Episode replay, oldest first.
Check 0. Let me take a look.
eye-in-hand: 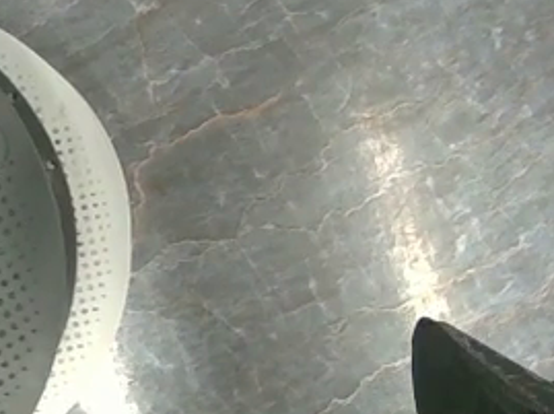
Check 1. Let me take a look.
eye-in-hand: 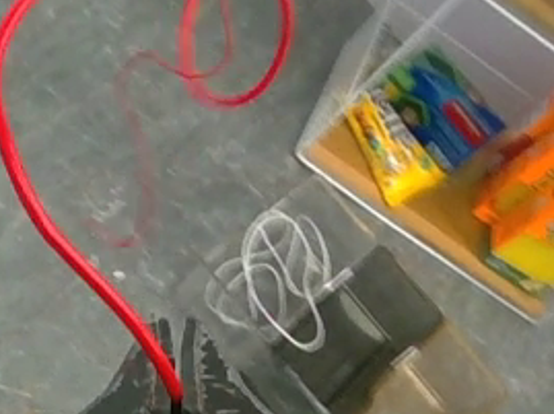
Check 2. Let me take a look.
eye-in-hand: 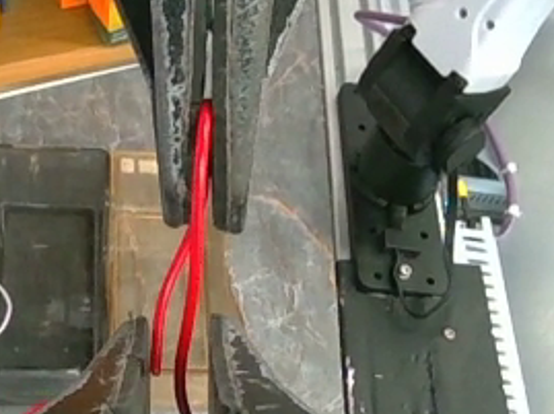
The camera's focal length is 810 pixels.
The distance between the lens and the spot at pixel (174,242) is 0.579 meters.
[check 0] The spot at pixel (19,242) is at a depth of 0.251 meters.
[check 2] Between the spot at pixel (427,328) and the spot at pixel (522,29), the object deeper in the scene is the spot at pixel (427,328).
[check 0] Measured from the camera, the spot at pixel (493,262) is 0.423 meters away.
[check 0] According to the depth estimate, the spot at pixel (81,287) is 0.318 meters from the camera.
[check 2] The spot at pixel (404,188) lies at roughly 0.609 meters from the camera.
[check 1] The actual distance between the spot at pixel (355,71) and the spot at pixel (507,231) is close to 0.216 meters.
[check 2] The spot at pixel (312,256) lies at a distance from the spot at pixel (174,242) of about 0.104 meters.
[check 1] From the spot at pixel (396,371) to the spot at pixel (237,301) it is 0.160 meters.
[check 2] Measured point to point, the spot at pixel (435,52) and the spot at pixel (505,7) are 0.051 meters apart.
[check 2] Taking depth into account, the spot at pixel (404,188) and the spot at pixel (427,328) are 0.103 meters apart.
